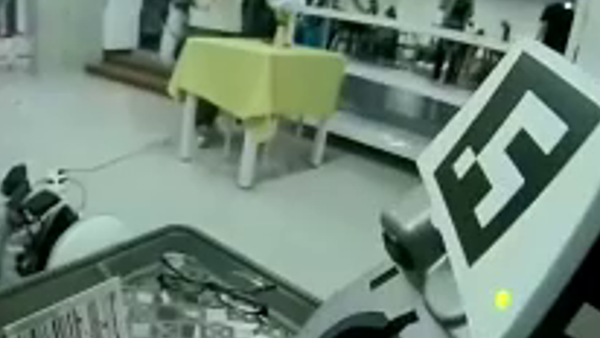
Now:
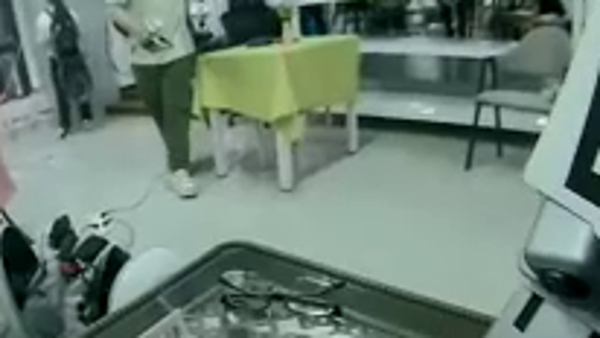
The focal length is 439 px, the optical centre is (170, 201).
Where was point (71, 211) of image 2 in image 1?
[29, 161]
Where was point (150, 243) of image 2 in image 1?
[100, 209]
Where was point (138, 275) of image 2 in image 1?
[83, 238]
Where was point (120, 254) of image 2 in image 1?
[69, 214]
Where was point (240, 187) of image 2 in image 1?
[199, 175]
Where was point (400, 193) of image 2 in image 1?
[350, 216]
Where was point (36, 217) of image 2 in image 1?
out of view
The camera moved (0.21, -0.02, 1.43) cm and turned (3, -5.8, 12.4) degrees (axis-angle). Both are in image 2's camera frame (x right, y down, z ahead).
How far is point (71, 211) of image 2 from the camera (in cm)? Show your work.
Same point in image 1: (29, 161)
Lens distortion: small
With the camera's turn undone = (29, 161) rotated by (-3, 5.8, -12.4) degrees = (74, 210)
Shift in x = 74 - 71 = 3 px, too small to triangulate
Depth ~ 260.5 cm
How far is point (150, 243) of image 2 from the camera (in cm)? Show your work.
Same point in image 1: (100, 209)
Lens distortion: small
With the camera's turn undone = (100, 209) rotated by (-3, 5.8, -12.4) degrees = (150, 242)
Shift in y = 242 - 243 = -1 px, too small to triangulate
Depth ~ 208.8 cm
